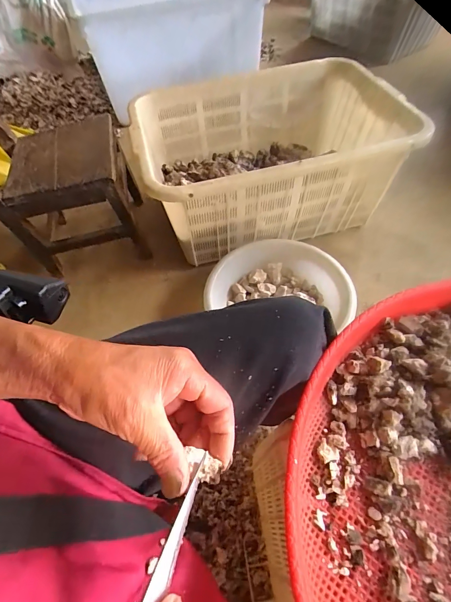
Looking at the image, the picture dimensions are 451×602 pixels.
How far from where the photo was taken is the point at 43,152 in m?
0.744

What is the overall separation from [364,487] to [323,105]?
1.033m

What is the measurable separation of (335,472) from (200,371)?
212 mm

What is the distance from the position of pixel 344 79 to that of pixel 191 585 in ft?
3.441

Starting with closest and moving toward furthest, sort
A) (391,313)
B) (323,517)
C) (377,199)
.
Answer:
(323,517), (391,313), (377,199)

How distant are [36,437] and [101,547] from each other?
10.2 centimetres

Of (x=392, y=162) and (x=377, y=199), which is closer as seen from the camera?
(x=392, y=162)

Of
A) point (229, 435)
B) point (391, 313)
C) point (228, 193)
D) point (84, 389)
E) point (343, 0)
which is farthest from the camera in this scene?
point (343, 0)

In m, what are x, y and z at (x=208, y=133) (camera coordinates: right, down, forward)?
(-0.048, -0.487, 0.926)

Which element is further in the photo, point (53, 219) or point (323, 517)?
point (53, 219)

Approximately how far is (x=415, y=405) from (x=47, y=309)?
359mm

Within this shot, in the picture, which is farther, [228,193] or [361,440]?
[228,193]

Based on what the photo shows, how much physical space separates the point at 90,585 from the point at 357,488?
0.248 meters

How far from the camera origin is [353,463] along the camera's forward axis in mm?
328

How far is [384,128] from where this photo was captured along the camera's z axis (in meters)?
0.815

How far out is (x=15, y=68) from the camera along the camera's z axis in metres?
1.324

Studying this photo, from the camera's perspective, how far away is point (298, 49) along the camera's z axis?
5.243 feet

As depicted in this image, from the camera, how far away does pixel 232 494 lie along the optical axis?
0.549 meters

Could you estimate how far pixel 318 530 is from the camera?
0.298 m

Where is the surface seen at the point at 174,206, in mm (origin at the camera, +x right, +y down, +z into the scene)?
(-104, -194, 654)

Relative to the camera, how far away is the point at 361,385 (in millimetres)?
361

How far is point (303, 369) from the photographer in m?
0.303

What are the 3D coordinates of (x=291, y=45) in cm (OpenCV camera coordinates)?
(34.2, -132.4, 165.0)
